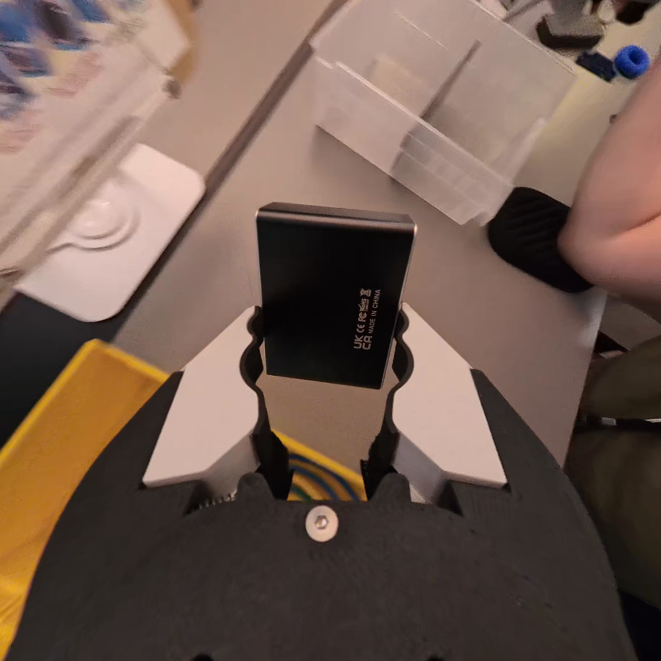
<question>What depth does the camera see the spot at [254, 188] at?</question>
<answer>37.8 cm</answer>
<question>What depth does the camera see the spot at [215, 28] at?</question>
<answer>41.5 cm</answer>
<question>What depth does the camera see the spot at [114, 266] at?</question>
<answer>32.8 cm</answer>
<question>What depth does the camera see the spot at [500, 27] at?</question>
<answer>36.2 cm</answer>
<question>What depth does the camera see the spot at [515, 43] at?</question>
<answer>36.8 cm</answer>
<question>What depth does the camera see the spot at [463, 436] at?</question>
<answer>6.9 cm</answer>
